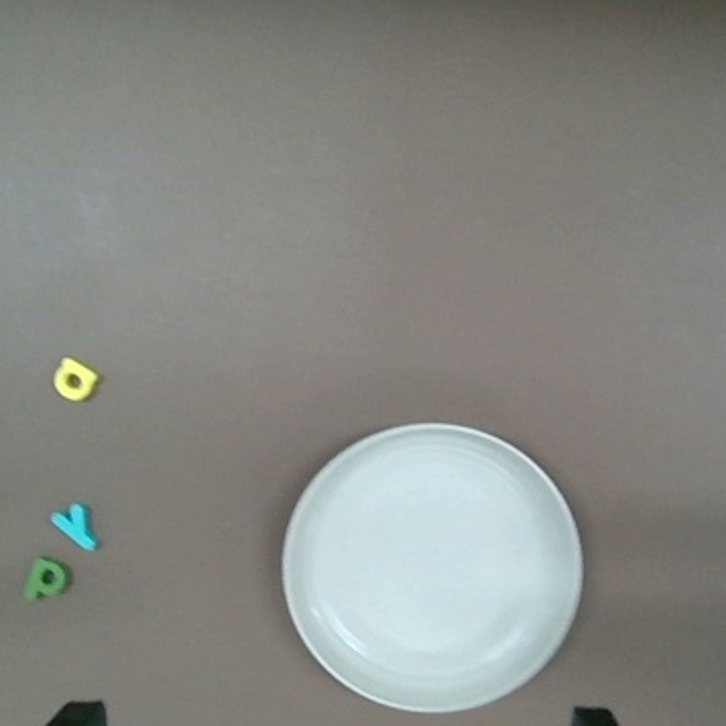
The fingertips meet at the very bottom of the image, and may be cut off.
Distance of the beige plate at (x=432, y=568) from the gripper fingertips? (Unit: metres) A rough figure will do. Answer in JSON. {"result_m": 0.38}
